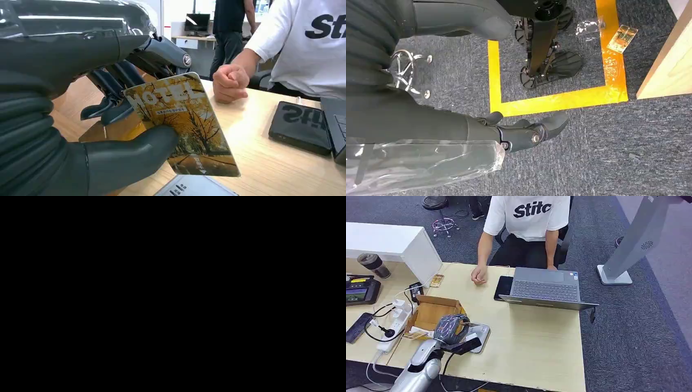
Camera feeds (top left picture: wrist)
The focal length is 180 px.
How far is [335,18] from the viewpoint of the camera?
46.1 centimetres

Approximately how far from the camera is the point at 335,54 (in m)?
0.488

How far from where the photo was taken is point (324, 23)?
47.5 centimetres

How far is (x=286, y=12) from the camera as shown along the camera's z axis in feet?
1.669

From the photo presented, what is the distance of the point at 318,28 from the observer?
485mm

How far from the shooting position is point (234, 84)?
37.4 cm

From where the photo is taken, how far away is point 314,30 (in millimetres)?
491
